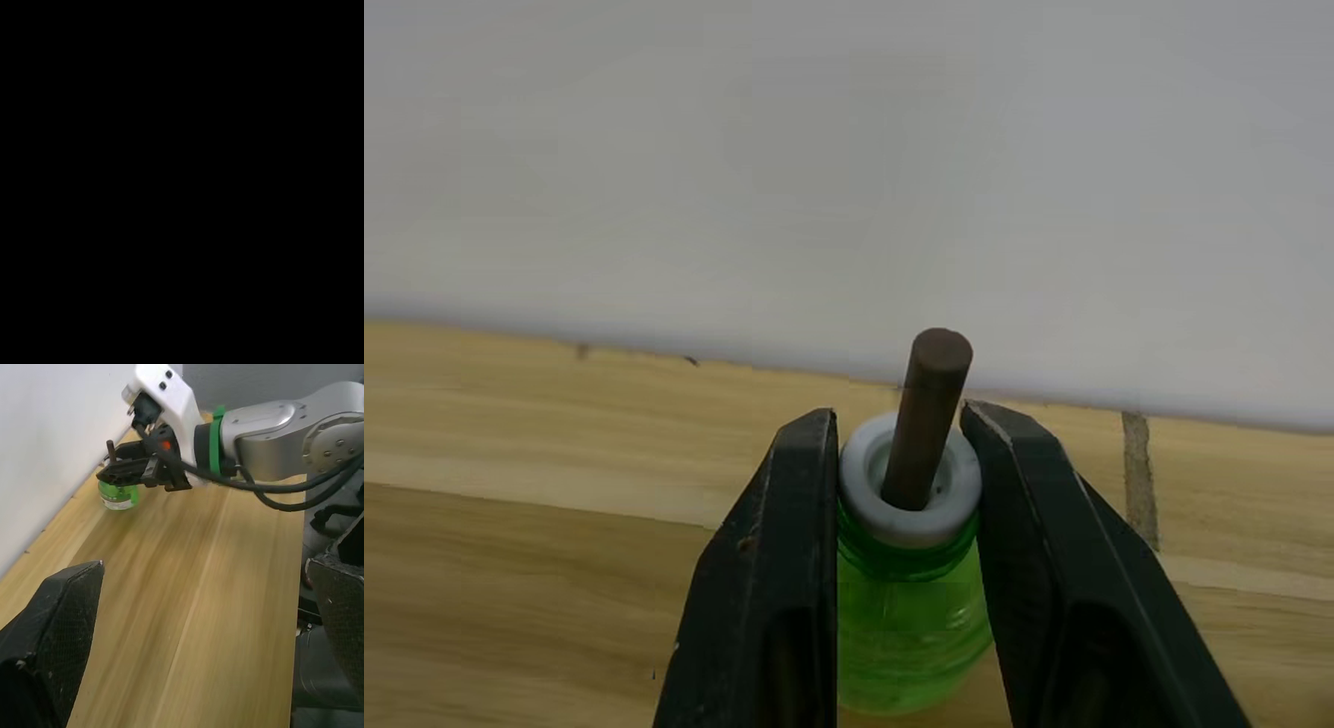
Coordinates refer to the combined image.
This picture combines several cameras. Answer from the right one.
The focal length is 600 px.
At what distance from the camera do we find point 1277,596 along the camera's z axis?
144 mm

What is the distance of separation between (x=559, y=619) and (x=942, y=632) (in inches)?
3.51

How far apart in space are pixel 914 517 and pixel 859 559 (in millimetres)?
11

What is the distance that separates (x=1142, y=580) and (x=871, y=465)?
38 millimetres

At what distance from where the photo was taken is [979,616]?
94 mm

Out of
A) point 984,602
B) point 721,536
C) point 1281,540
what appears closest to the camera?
point 721,536

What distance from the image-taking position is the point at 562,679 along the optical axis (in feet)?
0.402

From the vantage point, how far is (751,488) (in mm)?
75

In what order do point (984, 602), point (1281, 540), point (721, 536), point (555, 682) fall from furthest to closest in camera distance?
point (1281, 540), point (555, 682), point (984, 602), point (721, 536)

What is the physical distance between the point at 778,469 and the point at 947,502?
0.026 meters

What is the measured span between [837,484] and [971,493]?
20 millimetres

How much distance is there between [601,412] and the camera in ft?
0.554

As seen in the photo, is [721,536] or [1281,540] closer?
[721,536]

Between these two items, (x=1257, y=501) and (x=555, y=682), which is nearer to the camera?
(x=555, y=682)

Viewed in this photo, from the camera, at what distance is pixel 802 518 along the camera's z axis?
6.8 centimetres

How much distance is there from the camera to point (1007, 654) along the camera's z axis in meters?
0.074

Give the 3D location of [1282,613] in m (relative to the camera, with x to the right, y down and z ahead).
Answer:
(0.105, 0.060, 0.142)

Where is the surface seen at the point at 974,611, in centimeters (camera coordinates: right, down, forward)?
(1.9, 3.9, 9.3)

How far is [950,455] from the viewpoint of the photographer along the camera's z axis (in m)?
0.086

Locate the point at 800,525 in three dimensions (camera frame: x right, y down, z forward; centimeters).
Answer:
(-0.6, 1.8, 6.7)

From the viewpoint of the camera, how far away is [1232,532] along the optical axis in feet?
0.504

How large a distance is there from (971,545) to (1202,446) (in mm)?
113

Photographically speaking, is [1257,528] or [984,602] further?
[1257,528]
